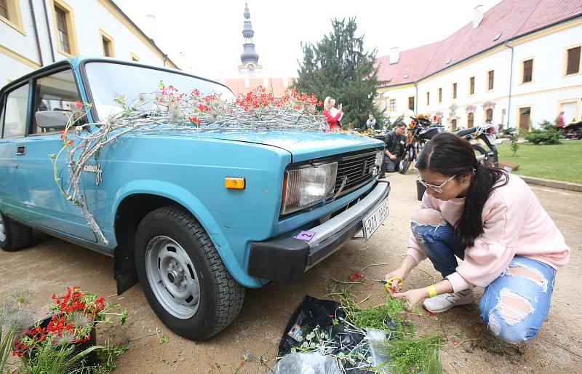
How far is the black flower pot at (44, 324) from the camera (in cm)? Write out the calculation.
Edge pixels: (32, 325), (94, 364)
Real size ≈ 37.6 cm
Size in pixels = √((94 − 32)² + (364 − 325)²) = 73 px
Focal length ≈ 290 px
Depth = focal length × real size ÷ size in pixels = 290 × 37.6 ÷ 73 = 149.4 cm
